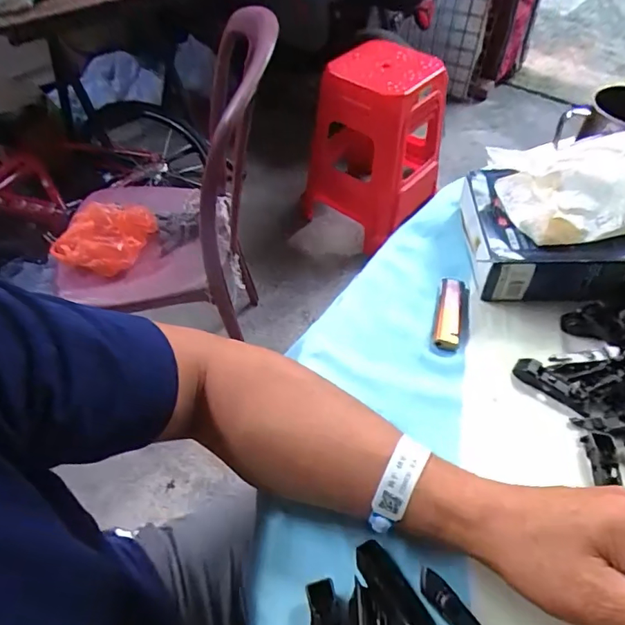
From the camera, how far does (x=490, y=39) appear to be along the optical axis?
2.340m

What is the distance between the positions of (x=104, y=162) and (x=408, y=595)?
176.8 centimetres

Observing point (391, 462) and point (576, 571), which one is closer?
point (576, 571)

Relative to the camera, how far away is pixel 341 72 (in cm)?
150.8

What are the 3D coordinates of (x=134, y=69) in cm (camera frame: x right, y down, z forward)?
(-89.7, -122.4, 243.9)

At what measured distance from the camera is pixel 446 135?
8.249ft

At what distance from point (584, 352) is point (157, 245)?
0.956m

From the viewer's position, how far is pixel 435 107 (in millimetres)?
1512

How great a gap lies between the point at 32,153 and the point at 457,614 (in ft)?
5.483

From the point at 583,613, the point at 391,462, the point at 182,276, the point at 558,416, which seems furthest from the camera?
the point at 182,276

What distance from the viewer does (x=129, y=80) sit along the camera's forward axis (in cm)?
244.4

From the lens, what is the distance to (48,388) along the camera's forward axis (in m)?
0.276

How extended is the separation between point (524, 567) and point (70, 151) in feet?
5.782

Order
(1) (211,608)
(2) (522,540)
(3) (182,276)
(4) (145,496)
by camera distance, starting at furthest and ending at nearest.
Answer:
(4) (145,496)
(3) (182,276)
(1) (211,608)
(2) (522,540)

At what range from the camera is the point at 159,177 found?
1774 millimetres

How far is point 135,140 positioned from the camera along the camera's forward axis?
2.007 metres

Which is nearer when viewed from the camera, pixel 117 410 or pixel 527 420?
pixel 117 410

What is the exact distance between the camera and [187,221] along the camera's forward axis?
1.176 metres

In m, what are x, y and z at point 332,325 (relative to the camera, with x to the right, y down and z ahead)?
(0.019, 0.013, 0.468)

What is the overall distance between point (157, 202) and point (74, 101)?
1195 mm

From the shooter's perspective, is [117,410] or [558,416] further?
[558,416]

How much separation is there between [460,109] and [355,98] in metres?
1.255

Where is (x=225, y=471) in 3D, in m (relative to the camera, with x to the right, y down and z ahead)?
(-0.223, 0.407, 1.242)
